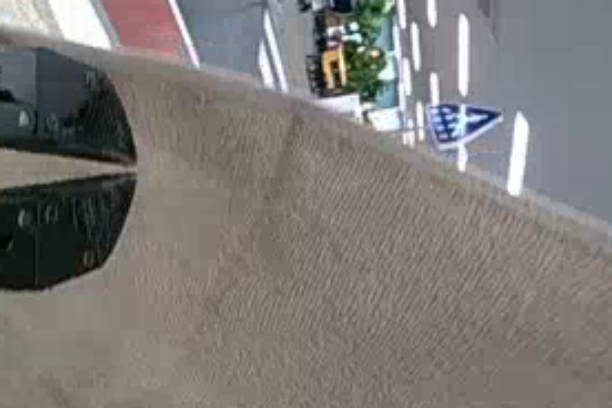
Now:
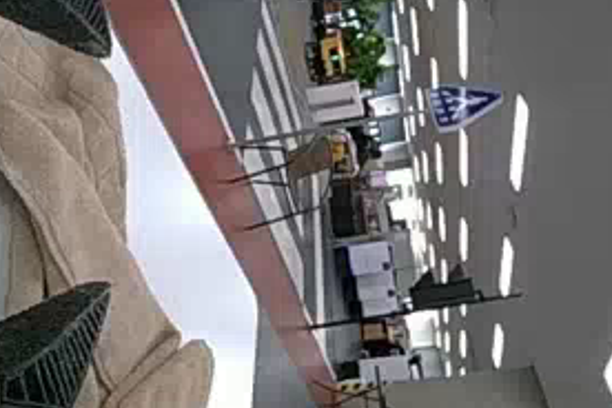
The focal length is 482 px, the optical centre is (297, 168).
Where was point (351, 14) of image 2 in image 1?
[353, 28]
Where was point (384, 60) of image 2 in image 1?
[385, 75]
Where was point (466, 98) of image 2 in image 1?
[466, 116]
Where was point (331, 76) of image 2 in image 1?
[332, 89]
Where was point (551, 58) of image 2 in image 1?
[551, 77]
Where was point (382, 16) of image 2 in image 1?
[383, 30]
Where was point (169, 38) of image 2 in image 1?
[171, 49]
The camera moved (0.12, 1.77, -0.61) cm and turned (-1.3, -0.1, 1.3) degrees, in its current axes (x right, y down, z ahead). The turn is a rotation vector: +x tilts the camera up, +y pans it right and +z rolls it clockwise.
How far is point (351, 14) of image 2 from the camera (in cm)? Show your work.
Same point in image 1: (353, 28)
Lens distortion: small
Without the rotation = (353, 28) rotated by (1.3, 0.1, -1.3) degrees = (351, 15)
Disparity in y = 15 − 14 = 1 px, too small to triangulate
Estimated depth ≈ 851.3 cm
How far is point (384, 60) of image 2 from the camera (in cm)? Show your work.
Same point in image 1: (385, 75)
Lens distortion: small
Without the rotation = (385, 75) rotated by (1.3, 0.1, -1.3) degrees = (384, 62)
Disparity in y = 62 − 60 = 2 px, too small to triangulate
Estimated depth ≈ 848.8 cm
